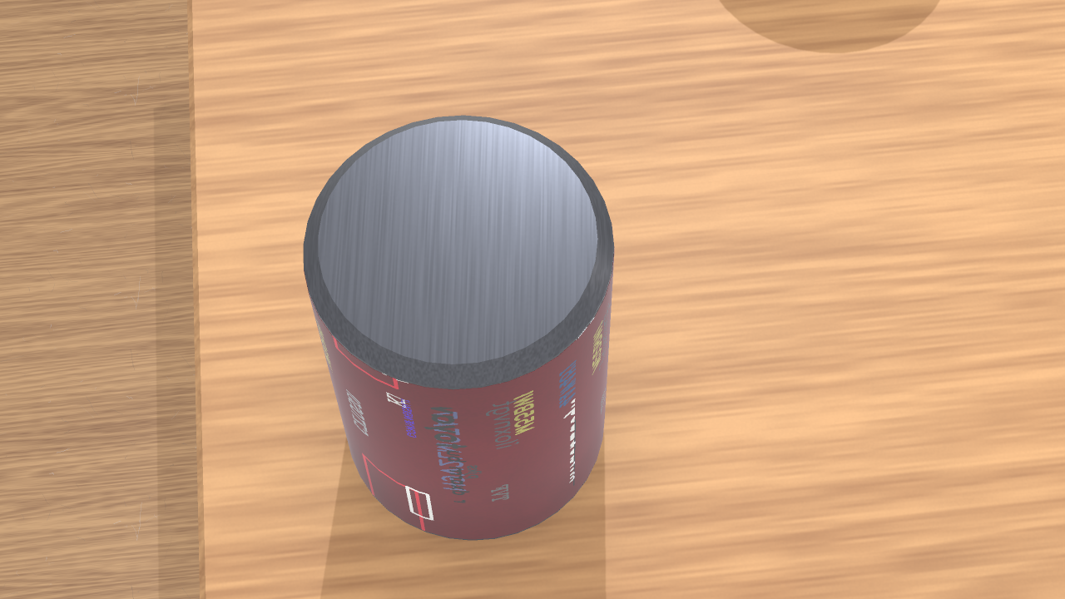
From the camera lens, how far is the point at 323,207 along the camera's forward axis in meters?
0.43

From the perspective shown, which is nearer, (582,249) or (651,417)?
(582,249)

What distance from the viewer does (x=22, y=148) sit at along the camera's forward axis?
1.47 metres

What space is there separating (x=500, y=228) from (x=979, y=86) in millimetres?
217

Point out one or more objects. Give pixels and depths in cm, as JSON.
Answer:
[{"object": "can", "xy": [465, 321], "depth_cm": 41.5}]

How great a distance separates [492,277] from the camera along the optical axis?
42.0cm

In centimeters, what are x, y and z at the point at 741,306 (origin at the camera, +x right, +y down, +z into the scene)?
(6.3, 0.2, 53.9)

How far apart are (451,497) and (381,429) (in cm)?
3.6

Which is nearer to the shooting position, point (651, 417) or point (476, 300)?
point (476, 300)

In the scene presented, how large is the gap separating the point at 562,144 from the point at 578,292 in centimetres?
15.6

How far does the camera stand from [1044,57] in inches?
22.79

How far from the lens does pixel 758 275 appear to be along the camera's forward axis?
544 millimetres

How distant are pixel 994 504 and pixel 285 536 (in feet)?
0.66

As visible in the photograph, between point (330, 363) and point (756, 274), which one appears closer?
point (330, 363)

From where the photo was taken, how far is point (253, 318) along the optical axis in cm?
53.9

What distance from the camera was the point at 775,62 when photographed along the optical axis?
0.58m

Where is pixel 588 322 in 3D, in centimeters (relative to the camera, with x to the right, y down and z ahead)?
(1.3, 0.5, 41.8)

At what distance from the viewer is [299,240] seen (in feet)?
1.81
